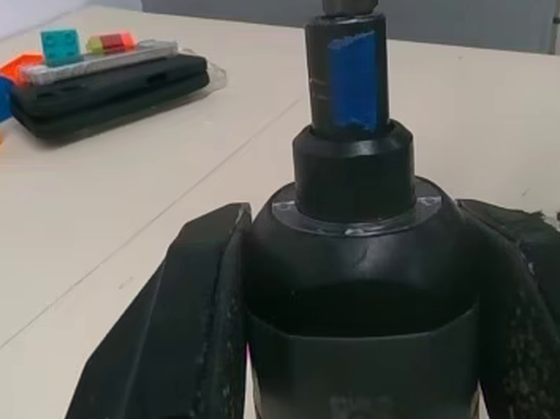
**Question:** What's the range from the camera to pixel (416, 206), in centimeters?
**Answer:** Pixel (416, 206) sits about 8.2 centimeters away.

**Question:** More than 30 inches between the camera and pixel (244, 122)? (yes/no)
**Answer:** No.

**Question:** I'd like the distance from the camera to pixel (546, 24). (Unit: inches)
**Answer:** Maybe 30.4 inches.

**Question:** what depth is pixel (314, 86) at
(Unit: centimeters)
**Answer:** Close to 7.9 centimeters.

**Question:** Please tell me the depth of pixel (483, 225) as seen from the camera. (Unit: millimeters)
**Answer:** 83 millimeters, roughly.

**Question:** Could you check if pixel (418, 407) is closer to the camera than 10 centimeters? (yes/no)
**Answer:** Yes.

